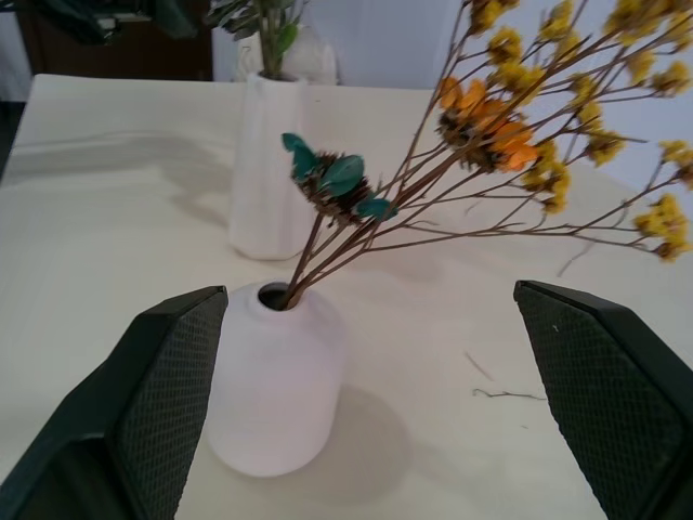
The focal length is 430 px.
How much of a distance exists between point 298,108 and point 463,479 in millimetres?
272

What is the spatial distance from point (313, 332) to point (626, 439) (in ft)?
0.472

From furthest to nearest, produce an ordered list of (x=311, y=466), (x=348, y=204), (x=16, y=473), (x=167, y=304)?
(x=311, y=466), (x=348, y=204), (x=167, y=304), (x=16, y=473)

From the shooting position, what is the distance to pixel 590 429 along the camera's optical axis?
2.88 inches

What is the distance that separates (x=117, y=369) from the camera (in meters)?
0.063

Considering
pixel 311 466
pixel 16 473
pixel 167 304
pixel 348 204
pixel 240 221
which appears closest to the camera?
pixel 16 473

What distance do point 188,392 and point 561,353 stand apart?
0.072m

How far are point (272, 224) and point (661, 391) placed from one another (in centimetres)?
31.6

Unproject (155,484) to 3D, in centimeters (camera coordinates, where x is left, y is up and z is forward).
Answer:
(2.8, -3.4, 6.4)

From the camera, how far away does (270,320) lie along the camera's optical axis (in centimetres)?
19.3

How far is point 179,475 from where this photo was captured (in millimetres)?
71

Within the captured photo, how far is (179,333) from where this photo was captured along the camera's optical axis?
0.073 metres

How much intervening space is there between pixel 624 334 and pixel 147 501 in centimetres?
7.9

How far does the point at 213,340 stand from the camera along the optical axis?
3.65 inches

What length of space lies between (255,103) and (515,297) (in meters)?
0.260

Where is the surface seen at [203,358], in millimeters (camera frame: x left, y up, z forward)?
(27, -20, 85)

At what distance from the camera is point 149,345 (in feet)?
0.222

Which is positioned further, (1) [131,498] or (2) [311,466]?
(2) [311,466]

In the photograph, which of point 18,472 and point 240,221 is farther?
point 240,221

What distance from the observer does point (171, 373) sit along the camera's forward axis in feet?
0.230

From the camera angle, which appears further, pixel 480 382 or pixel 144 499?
pixel 480 382

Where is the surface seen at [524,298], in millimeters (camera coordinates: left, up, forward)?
(-44, -9, 100)

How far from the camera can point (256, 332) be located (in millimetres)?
194
